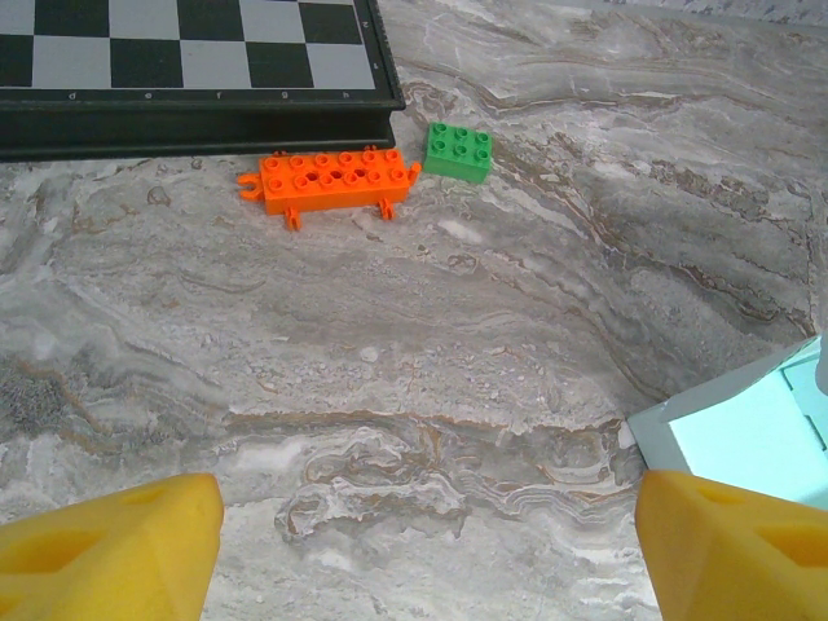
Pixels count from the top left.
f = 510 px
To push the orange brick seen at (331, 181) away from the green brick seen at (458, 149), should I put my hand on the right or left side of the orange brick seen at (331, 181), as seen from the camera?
right

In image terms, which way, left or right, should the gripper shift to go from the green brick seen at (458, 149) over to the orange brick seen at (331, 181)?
left

